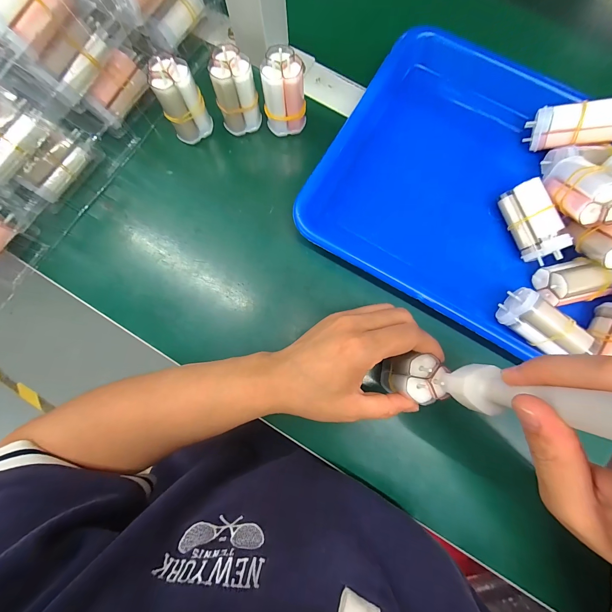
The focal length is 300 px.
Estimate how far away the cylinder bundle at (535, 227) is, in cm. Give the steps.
Edge pixels: (520, 183), (559, 259)
Real size: about 7.6 cm
Size in the image = sqrt((559 - 520)^2 + (259 - 183)^2) = 85 px
Distance = focal length * real size / size in the image = 300 * 7.6 / 85 = 26.8 cm
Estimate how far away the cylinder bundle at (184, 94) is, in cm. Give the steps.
Edge pixels: (156, 55), (198, 142)
Real size: about 8.9 cm
Size in the image = sqrt((198 - 156)^2 + (142 - 55)^2) = 97 px
Distance = focal length * real size / size in the image = 300 * 8.9 / 97 = 27.5 cm
